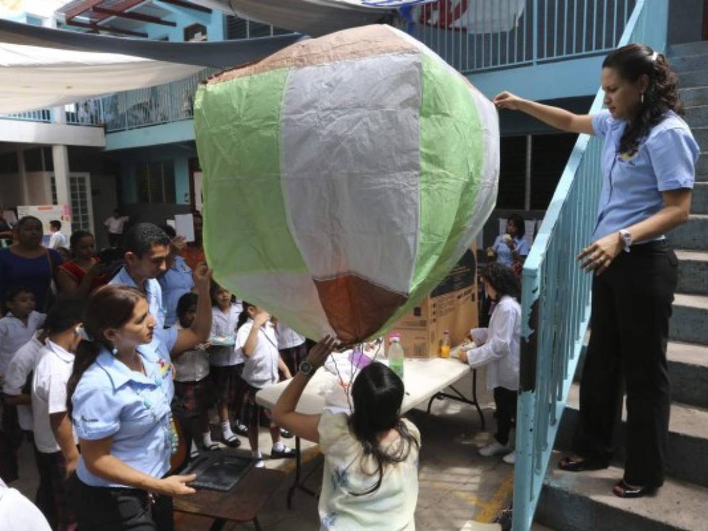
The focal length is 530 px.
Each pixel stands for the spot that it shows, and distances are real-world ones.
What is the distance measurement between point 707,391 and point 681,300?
1.94 ft

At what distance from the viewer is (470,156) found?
1.34 m

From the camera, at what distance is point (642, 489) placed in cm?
226

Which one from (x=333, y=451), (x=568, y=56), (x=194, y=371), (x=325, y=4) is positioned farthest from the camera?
(x=568, y=56)

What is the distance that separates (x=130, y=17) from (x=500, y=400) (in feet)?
39.8

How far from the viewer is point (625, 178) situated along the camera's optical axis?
7.01 feet

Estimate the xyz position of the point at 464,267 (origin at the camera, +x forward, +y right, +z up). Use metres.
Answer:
(4.20, 0.88, -0.02)

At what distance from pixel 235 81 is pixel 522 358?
1.43 m

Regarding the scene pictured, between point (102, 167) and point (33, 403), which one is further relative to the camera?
point (102, 167)

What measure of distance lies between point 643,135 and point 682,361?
126 centimetres

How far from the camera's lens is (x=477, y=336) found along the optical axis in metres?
4.02

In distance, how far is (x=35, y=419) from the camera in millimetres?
2739

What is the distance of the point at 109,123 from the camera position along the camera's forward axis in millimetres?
13359

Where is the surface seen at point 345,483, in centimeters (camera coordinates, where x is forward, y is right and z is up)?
(189, -3, -78)

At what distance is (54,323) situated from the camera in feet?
8.65

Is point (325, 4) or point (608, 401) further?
point (325, 4)

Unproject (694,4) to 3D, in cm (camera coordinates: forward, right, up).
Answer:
(647, 418, 321)

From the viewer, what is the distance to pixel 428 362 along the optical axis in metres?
3.82

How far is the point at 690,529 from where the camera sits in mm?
2071

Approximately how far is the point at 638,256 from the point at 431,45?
6.96 meters

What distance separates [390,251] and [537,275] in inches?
38.9

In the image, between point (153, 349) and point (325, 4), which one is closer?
point (153, 349)

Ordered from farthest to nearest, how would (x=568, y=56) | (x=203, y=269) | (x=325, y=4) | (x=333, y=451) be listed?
(x=568, y=56) > (x=325, y=4) > (x=203, y=269) > (x=333, y=451)
